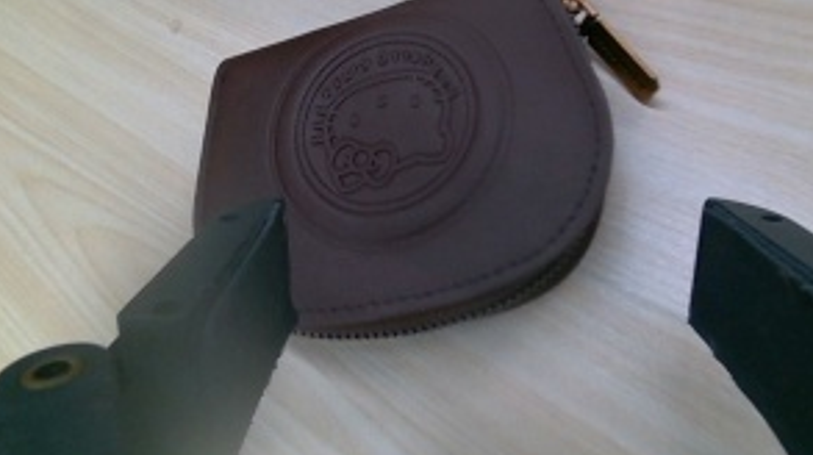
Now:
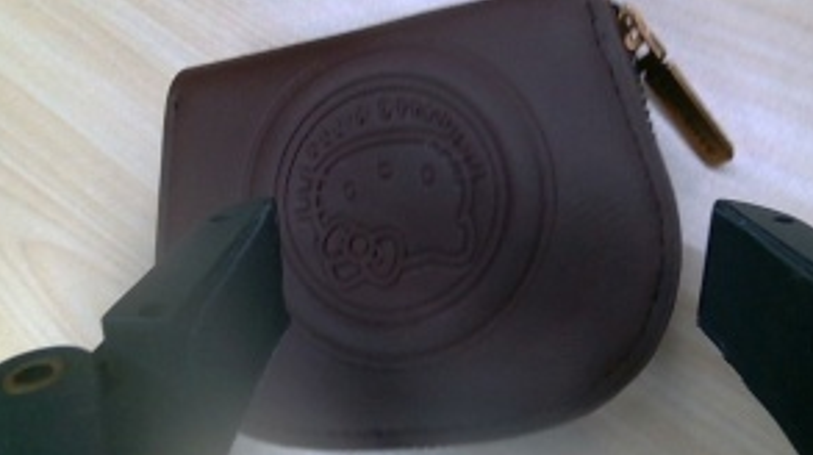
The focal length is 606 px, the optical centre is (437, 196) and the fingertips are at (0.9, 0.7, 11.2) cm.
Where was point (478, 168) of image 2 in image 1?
[453, 91]
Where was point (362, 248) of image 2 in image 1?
[363, 160]
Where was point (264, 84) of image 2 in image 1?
[290, 55]
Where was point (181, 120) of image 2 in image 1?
[224, 88]
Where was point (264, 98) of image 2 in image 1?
[290, 63]
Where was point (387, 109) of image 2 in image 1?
[384, 58]
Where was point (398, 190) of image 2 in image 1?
[392, 114]
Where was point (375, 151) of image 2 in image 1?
[375, 89]
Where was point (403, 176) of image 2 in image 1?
[396, 104]
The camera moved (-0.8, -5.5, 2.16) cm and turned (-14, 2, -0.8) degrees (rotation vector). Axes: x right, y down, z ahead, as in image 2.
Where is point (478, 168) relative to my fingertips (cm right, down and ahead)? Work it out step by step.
In image 1: (453, 91)
Lens distortion: small
Without the rotation = (453, 91) rotated by (14, -2, 0.8) degrees = (435, -71)
Disparity in y = -71 − 168 = -239 px
Pixels from centre = -71 − 196 = -267 px
Depth = (focal length × move down − pixels from centre × move ahead) / disparity = (606 × (-5.5) − (-267) × 2.16) / (-239) = (-3333 − (-576.72)) / (-239) = -2756.28 / (-239) = 11.5 cm
Right of the camera = (x − centre x) × depth / focal length = (478 − 437) × 11.5 / 606 = 0.8 cm
Down from the camera = (y − centre y) × depth / focal length = (168 − 196) × 11.5 / 606 = -0.5 cm
From the fingertips = (right, down, depth) − fingertips = (0.8, -0.5, 11.5) − (0.9, 0.7, 11.2) = (-0.1, -1.2, 0.3) cm
Between the fingers? maybe
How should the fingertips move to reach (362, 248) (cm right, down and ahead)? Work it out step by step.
In image 1: (363, 160)
Lens distortion: small
Without the rotation = (363, 160) rotated by (14, -2, 0.8) degrees = (339, 4)
Disparity in y = 4 − 248 = -244 px
Pixels from centre = 4 − 196 = -192 px
Depth = (focal length × move down − pixels from centre × move ahead) / disparity = (606 × (-5.5) − (-192) × 2.16) / (-244) = (-3333 − (-414.72)) / (-244) = -2918.28 / (-244) = 12.0 cm
Right of the camera = (x − centre x) × depth / focal length = (362 − 437) × 12.0 / 606 = -1.5 cm
Down from the camera = (y − centre y) × depth / focal length = (248 − 196) × 12.0 / 606 = 1.0 cm
From the fingertips = (right, down, depth) − fingertips = (-1.5, 1.0, 12.0) − (0.9, 0.7, 11.2) = (-2.4, 0.3, 0.8) cm
Between the fingers? maybe
